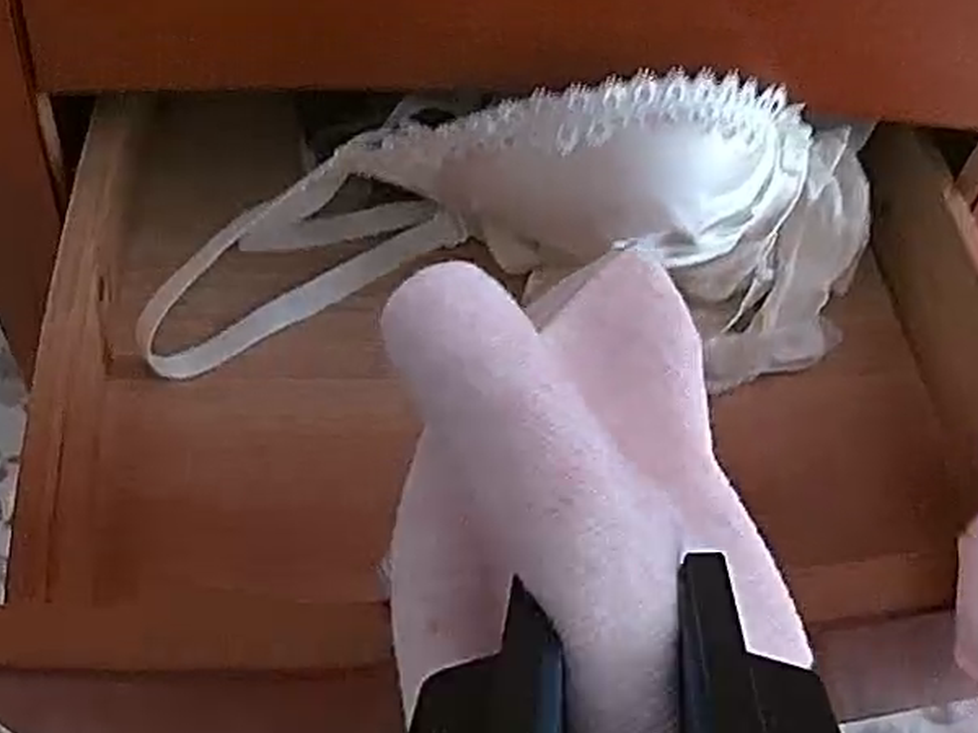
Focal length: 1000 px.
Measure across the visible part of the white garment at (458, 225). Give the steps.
Real span ≈ 25.7 cm
Endpoints: (234, 221), (865, 234)
Span in pixels = √((865 - 234)² + (234 - 221)²) = 631 px
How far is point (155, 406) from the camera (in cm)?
34.5
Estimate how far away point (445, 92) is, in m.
0.354
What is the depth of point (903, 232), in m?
0.451
